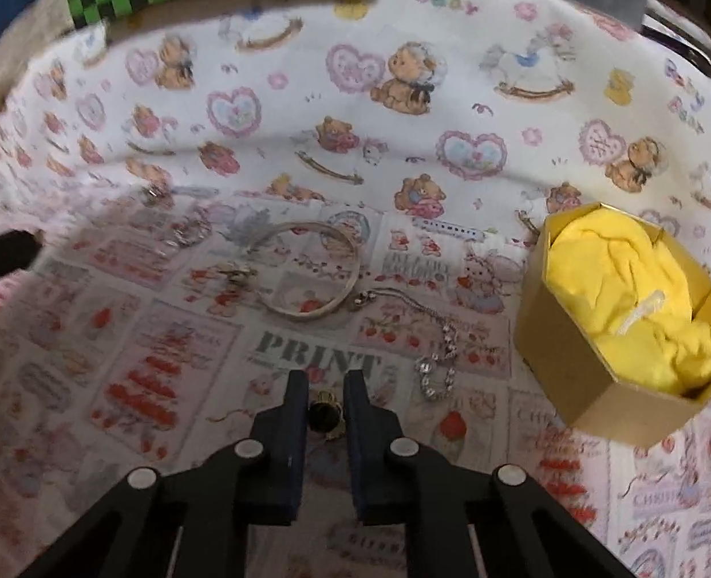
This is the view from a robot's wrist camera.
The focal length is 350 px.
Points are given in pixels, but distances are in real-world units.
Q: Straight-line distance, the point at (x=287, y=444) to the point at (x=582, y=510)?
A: ~4.6 in.
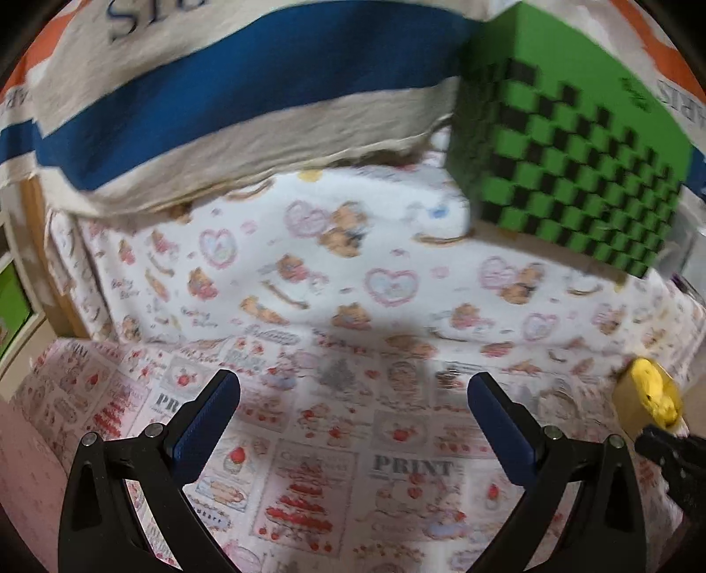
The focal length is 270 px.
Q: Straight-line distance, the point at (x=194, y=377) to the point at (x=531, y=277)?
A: ~10.5 in.
